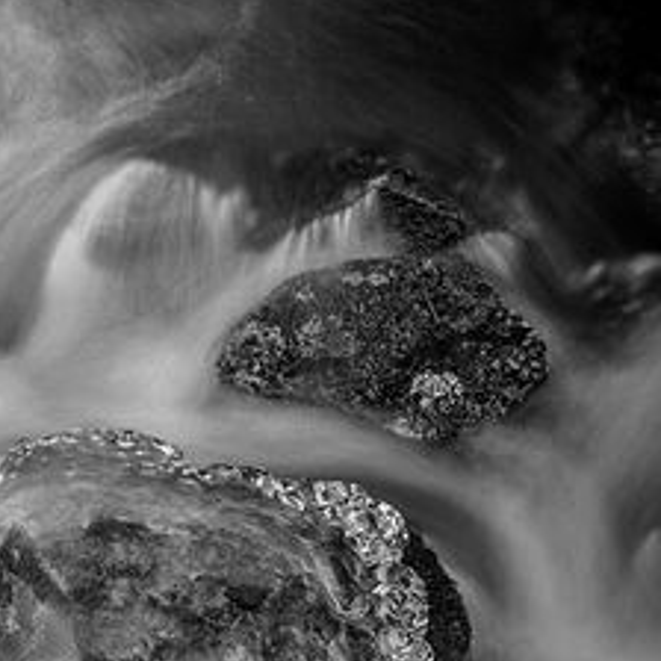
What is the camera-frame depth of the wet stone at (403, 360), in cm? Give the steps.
Opposite edges: (267, 302), (546, 379)
Real span across the view ≈ 27.0 cm
Span in pixels = √((546 − 267)² + (379 − 302)²) = 289 px
Focal length ≈ 3470 px
Distance = focal length × real span / span in pixels = 3470 × 27.0 / 289 = 324.2 cm
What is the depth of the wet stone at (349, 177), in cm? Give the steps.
Opposite edges: (258, 175), (470, 232)
Real span across the view ≈ 21.1 cm
Span in pixels = √((470 − 258)² + (232 − 175)²) = 220 px
Distance = focal length × real span / span in pixels = 3470 × 21.1 / 220 = 332.8 cm
